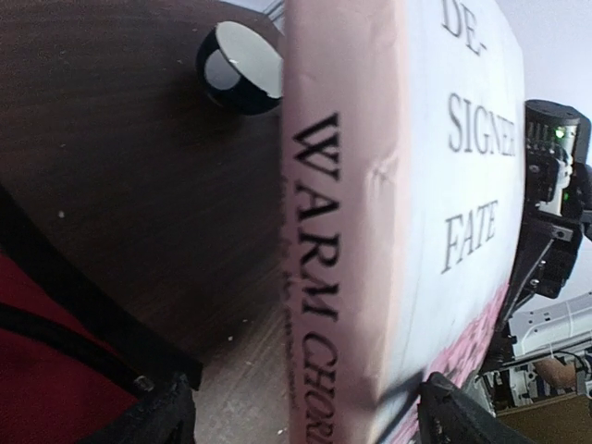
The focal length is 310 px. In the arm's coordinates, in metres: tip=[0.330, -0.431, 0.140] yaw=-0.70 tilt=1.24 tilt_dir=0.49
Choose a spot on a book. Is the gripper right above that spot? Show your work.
Book: pixel (370, 231)
Spot straight below the gripper: (307, 393)
Offset right in the image ~ -0.035 m, after correcting for the viewing angle (in raw pixels, the point is right of the landing spot)
Offset up in the image ~ 0.021 m
Image right, in the arm's axes = (cos(yaw), sin(yaw)) = (cos(-0.70), sin(-0.70)) = (0.765, -0.644)
Image up, in the arm's axes = (-sin(yaw), cos(yaw)) = (0.644, 0.765)
Move = offset right * image right + offset up * image up = -0.035 * (0.765, -0.644) + 0.021 * (0.644, 0.765) = (-0.013, 0.039) m
New position = tip + move = (0.330, -0.431) + (-0.013, 0.039) = (0.317, -0.392) m
Length of the move = sqrt((-0.013)**2 + 0.039**2) = 0.041 m
Lined up (within 0.02 m)? 0.041 >= 0.02, so no
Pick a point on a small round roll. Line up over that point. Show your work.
Small round roll: pixel (242, 80)
Spot straight below the gripper: (307, 393)
Offset right in the image ~ -0.026 m
Offset up in the image ~ 0.259 m
Image right, in the arm's axes = (cos(yaw), sin(yaw)) = (cos(-0.70), sin(-0.70)) = (0.765, -0.644)
Image up, in the arm's axes = (-sin(yaw), cos(yaw)) = (0.644, 0.765)
Move = offset right * image right + offset up * image up = -0.026 * (0.765, -0.644) + 0.259 * (0.644, 0.765) = (0.147, 0.215) m
New position = tip + move = (0.330, -0.431) + (0.147, 0.215) = (0.477, -0.216) m
Length of the move = sqrt(0.147**2 + 0.215**2) = 0.260 m
Lined up before the move (within 0.02 m)? 0.260 >= 0.02, so no
